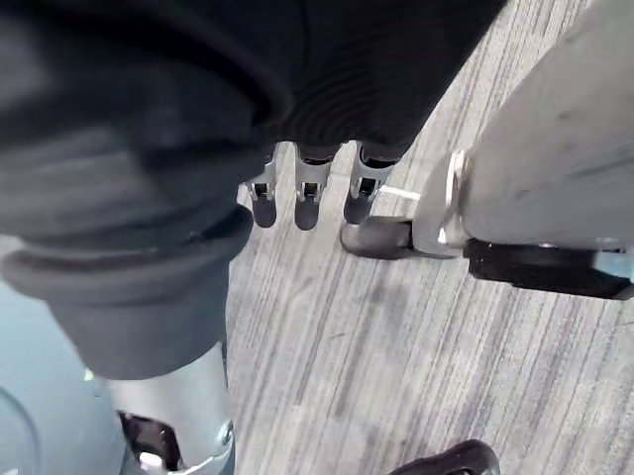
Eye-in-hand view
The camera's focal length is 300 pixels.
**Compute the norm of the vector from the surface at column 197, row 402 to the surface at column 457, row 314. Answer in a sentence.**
They're about 0.496 m apart.

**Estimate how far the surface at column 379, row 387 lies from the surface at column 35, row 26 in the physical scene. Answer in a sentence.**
I'd say 0.553 m.

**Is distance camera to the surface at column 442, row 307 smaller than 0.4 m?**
No.

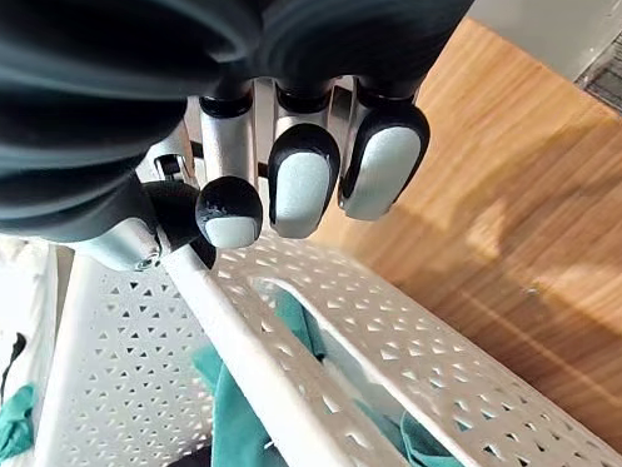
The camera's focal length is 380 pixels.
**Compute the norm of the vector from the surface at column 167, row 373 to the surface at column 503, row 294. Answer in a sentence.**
They're about 0.203 m apart.

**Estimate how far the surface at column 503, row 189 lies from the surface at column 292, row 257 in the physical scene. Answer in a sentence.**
I'd say 0.123 m.

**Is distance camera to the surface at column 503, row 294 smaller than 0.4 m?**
Yes.

